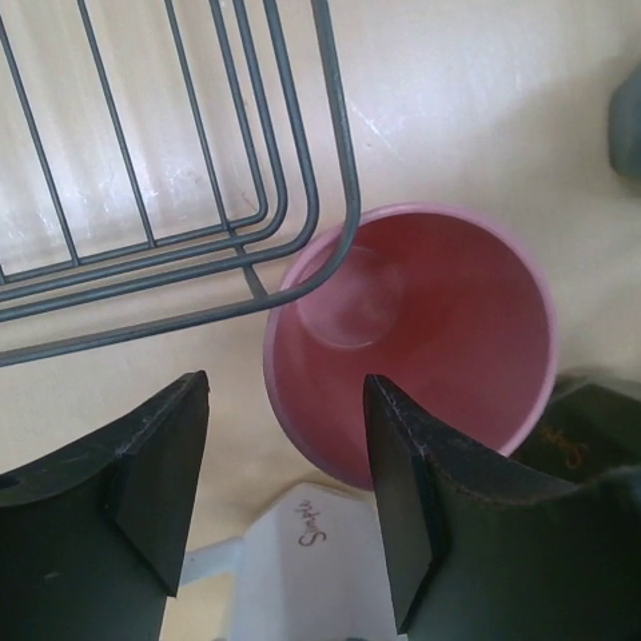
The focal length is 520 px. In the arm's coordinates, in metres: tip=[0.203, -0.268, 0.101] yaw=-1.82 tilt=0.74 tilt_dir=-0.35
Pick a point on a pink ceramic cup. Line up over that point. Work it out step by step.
Pink ceramic cup: at (422, 334)
Going straight down, the gripper lands at: (285, 385)
Error right in the image ≈ 0.059 m
Error up in the image ≈ 0.004 m
Image right, in the arm's axes = (cos(yaw), sin(yaw)) = (cos(-1.82), sin(-1.82)) = (-0.247, -0.969)
Image up, in the arm's axes = (-sin(yaw), cos(yaw)) = (0.969, -0.247)
Move = error right × image right + error up × image up = 0.059 × (-0.247, -0.969) + 0.004 × (0.969, -0.247) = (-0.011, -0.058) m
Goal = tip + move = (0.203, -0.268) + (-0.011, -0.058) = (0.192, -0.326) m
Distance to move = √((-0.011)² + (-0.058)²) = 0.059 m
Lined up before the move (within 0.02 m)? 0.059 ≥ 0.02, so no
